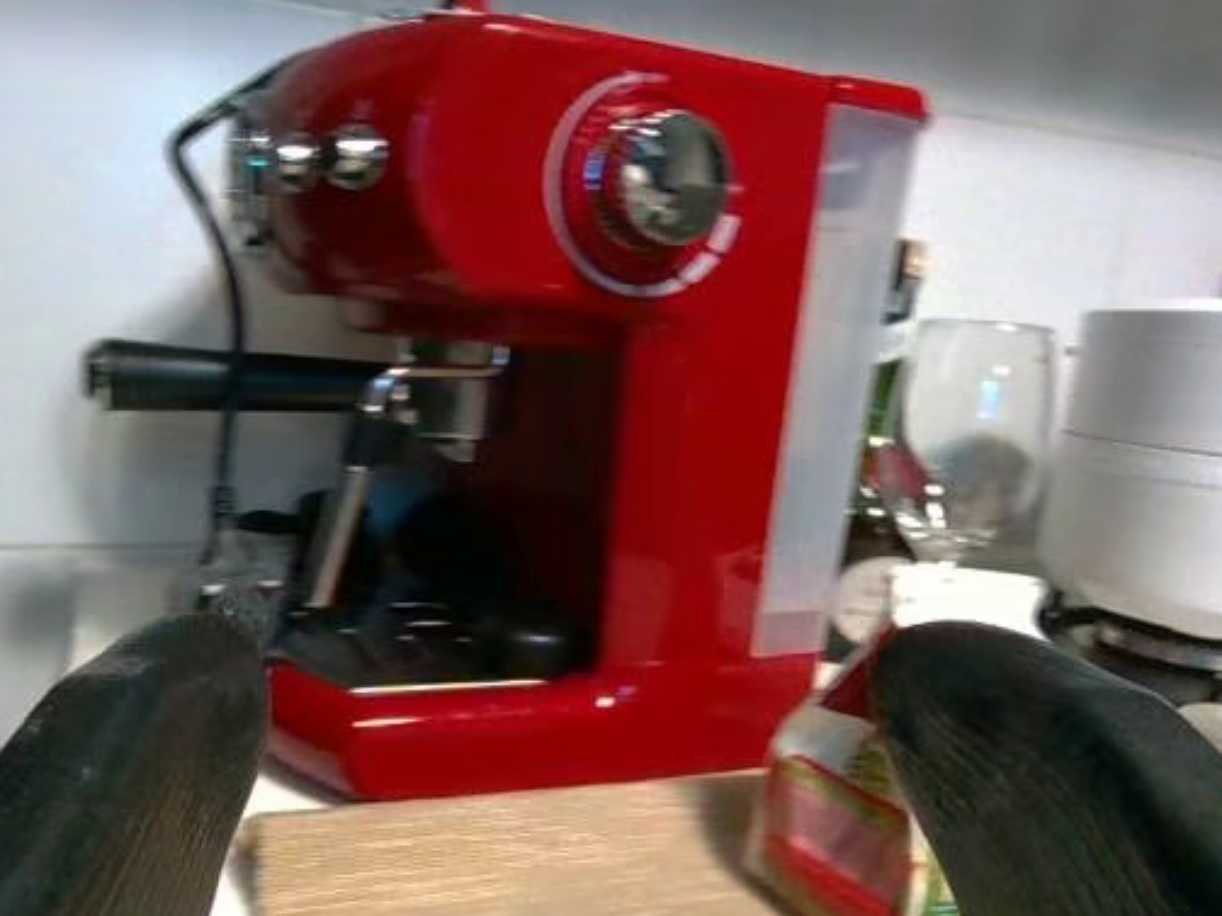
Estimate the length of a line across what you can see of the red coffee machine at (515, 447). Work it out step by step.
Actual span ~ 26.8 cm
Edges: (447, 793), (597, 33)
Apparent span = sqrt((597 - 447)**2 + (793 - 33)**2) = 775 px
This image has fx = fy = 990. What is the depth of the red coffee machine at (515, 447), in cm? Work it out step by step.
Distance from the camera = focal length * actual span / apparent span = 990 * 26.8 / 775 = 34.2 cm
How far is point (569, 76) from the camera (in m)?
0.322
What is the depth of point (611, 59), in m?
0.325
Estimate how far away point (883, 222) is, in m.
0.385
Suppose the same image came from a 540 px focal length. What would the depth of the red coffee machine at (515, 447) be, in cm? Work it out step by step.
Distance from the camera = focal length * actual span / apparent span = 540 * 26.8 / 775 = 18.7 cm
